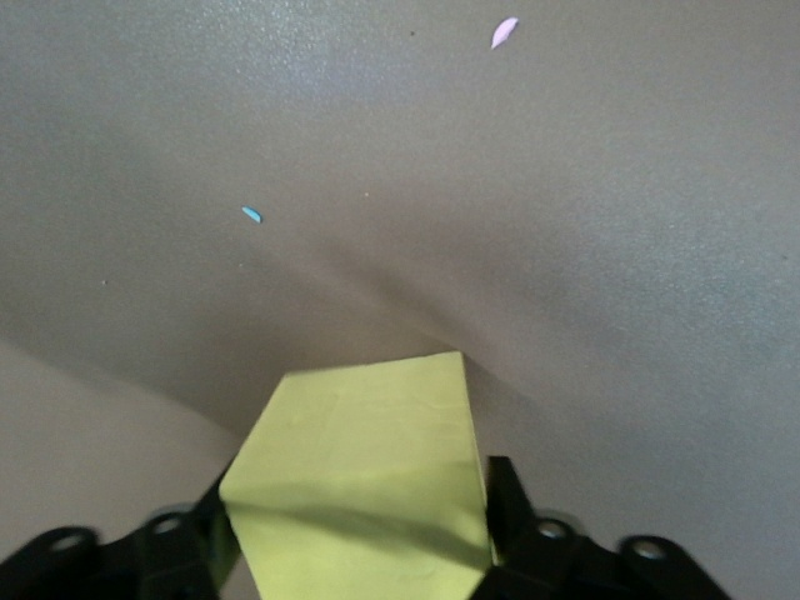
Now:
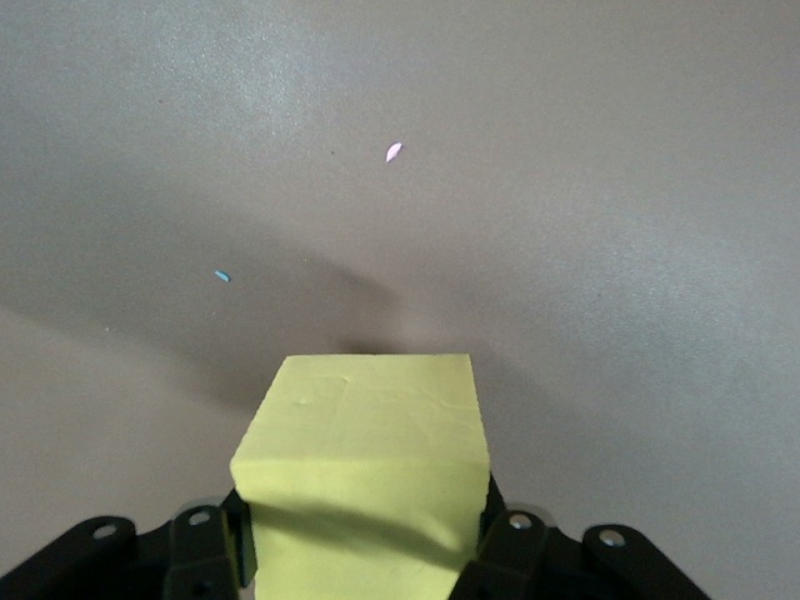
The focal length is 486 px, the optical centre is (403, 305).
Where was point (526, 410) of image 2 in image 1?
[656, 411]
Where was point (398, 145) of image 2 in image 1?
[511, 22]
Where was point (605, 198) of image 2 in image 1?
out of view
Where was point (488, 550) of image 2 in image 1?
on the gripper
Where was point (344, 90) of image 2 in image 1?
out of view
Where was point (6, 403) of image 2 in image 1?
out of view
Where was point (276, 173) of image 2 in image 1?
[330, 65]
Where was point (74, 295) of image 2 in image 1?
[60, 236]
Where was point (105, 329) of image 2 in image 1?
[101, 282]
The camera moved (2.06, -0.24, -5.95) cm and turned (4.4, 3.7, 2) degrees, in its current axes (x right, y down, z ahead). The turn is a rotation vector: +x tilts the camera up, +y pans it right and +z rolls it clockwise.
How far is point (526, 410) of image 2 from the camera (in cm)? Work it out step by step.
Same point in image 1: (656, 411)
Lens distortion: small
Without the rotation = (656, 411) rotated by (-4.4, -3.7, -2) degrees = (626, 439)
Shift in x = 626 - 526 = 100 px
Pixels from centre = 626 - 403 = 223 px
Depth = (focal length · move right - pixels from centre · move ahead) / shift = (486 · 2.06 - 223 · (-5.95)) / 100 = (1001.16 - (-1326.85)) / 100 = 2328.01 / 100 = 23.3 cm
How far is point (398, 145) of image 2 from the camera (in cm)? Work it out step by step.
Same point in image 1: (511, 22)
Lens distortion: small
Without the rotation = (511, 22) rotated by (-4.4, -3.7, -2) degrees = (466, 70)
Shift in y = 70 - 145 = -75 px
Pixels from centre = 70 - 305 = -235 px
Depth = (focal length · move down - pixels from centre · move ahead) / shift = (486 · (-0.24) - (-235) · (-5.95)) / (-75) = (-116.64 - 1398.25) / (-75) = -1514.89 / (-75) = 20.2 cm
